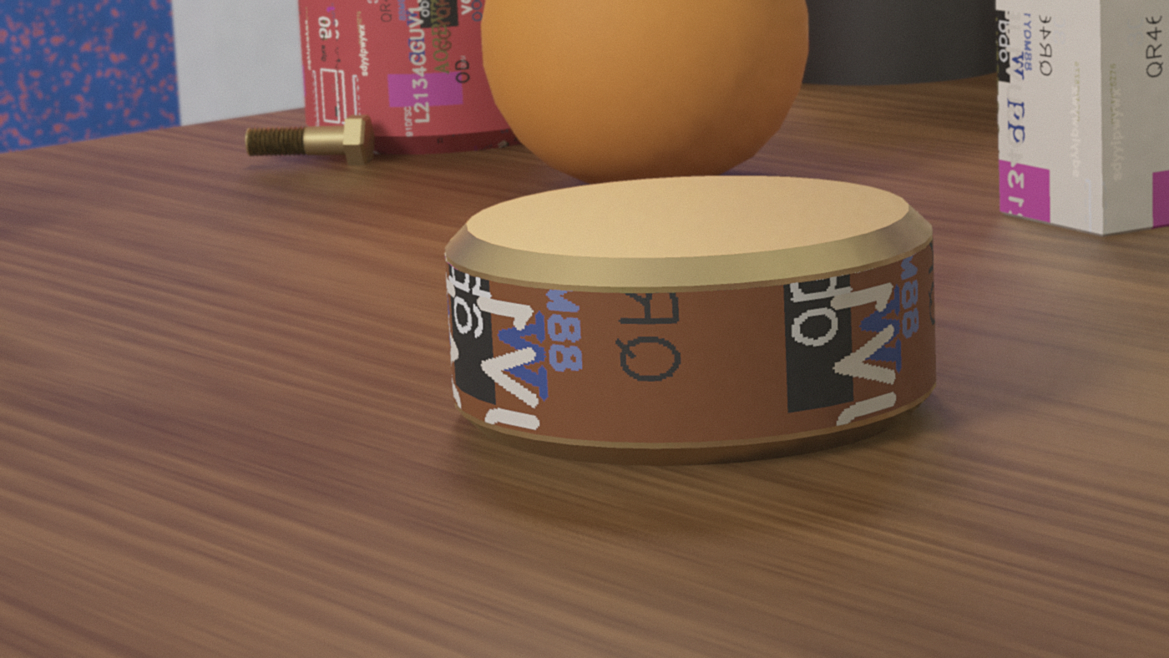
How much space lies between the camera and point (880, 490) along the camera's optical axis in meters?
0.49

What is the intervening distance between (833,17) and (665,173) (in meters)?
0.20

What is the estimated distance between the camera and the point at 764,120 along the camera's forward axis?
755 millimetres

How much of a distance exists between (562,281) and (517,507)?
0.04 metres

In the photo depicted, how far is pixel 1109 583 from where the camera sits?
1.451ft

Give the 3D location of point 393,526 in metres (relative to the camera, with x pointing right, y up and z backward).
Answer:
(-0.030, -0.031, -0.489)

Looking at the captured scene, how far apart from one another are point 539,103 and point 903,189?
0.09m

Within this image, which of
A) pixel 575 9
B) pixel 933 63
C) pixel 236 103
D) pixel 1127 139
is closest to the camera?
pixel 1127 139

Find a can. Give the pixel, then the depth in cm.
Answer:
[691,319], 50.6 cm

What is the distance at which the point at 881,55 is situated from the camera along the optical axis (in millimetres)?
931

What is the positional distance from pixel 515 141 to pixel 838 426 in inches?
13.68

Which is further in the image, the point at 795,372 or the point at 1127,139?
the point at 1127,139

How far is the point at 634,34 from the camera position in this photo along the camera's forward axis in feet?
2.40

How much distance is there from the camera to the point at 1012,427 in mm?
530

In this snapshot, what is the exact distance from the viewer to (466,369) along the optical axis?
535 millimetres

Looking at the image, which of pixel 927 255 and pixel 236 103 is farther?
pixel 236 103

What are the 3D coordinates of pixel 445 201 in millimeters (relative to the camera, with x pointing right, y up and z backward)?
(-34, 31, -773)

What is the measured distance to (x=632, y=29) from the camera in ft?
2.40
